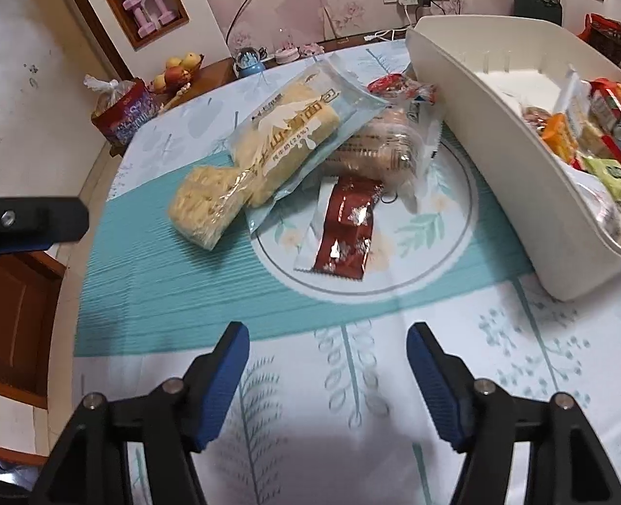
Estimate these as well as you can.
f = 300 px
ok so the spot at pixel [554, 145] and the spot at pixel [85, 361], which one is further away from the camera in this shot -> spot at pixel [85, 361]
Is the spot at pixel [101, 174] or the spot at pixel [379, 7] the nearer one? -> spot at pixel [379, 7]
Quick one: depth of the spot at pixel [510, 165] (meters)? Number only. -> 0.161
